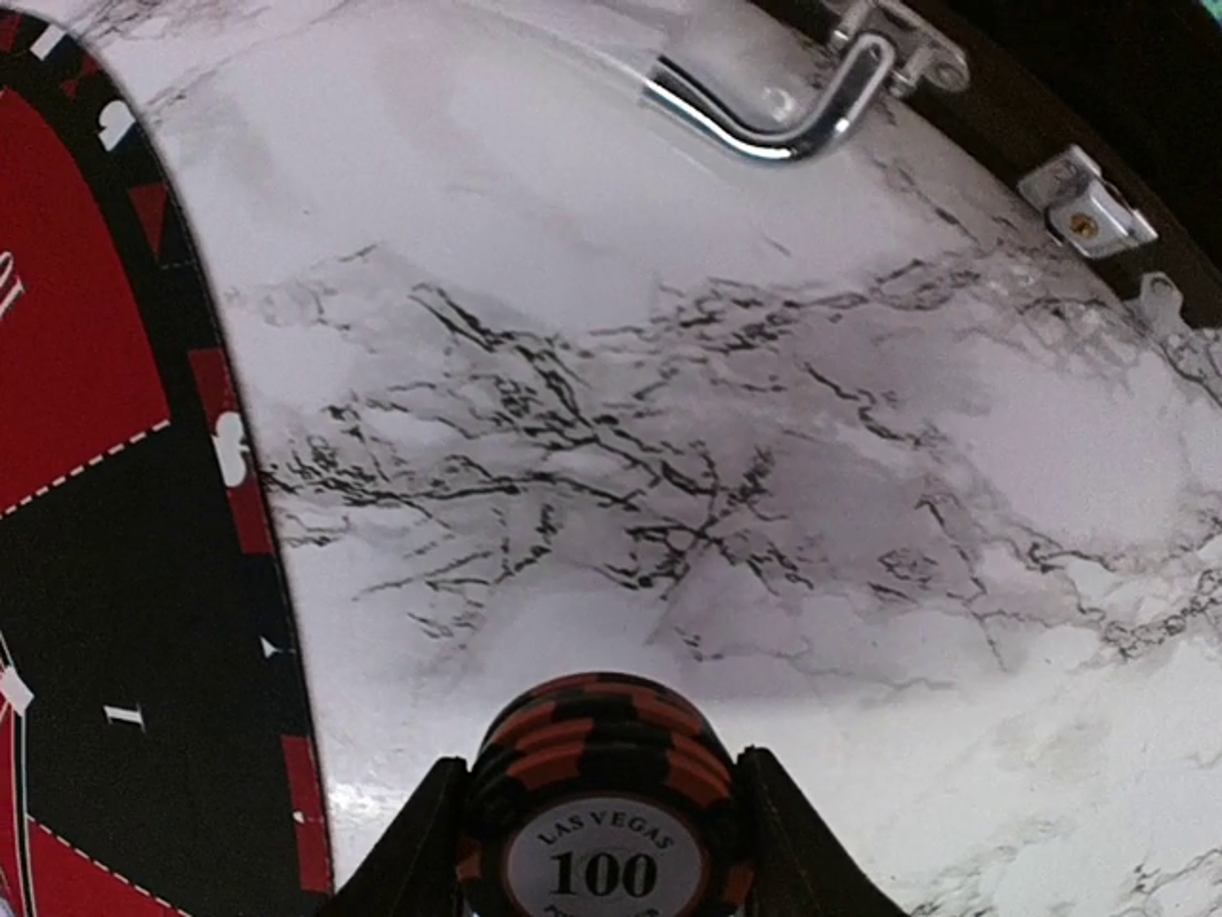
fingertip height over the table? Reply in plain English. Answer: The drop is 3.4 centimeters.
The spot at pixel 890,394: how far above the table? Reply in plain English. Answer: It's 0.0 centimeters up.
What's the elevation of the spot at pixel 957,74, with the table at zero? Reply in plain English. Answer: It's 2.5 centimeters up.
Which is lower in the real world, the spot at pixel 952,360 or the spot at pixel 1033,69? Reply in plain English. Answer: It's the spot at pixel 952,360.
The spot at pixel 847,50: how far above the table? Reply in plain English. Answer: It's 2.3 centimeters up.
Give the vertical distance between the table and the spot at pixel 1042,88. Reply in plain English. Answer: Its height is 3.3 centimeters.
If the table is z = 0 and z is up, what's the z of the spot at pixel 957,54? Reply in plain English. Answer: Its height is 2.9 centimeters.
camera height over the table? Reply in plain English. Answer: It's 12.7 centimeters up.
